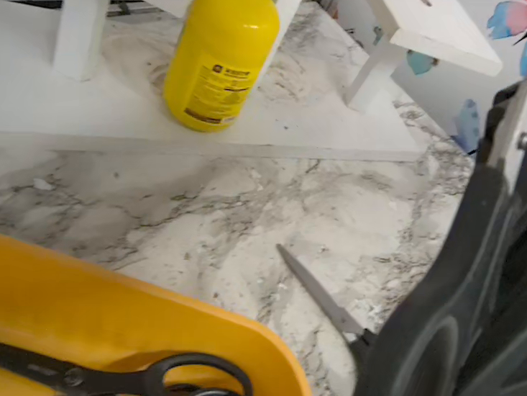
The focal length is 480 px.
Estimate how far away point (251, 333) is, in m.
0.284
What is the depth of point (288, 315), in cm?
38.2
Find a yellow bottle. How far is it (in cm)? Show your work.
Pixel: (230, 32)
Opposite edges: (180, 38), (260, 70)
Size in pixels = sqrt((260 - 180)^2 + (70 - 38)^2) = 86 px
Actual size ≈ 6.9 cm
Depth = focal length * actual size / size in pixels = 480 * 6.9 / 86 = 38.5 cm
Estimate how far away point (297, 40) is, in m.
0.674
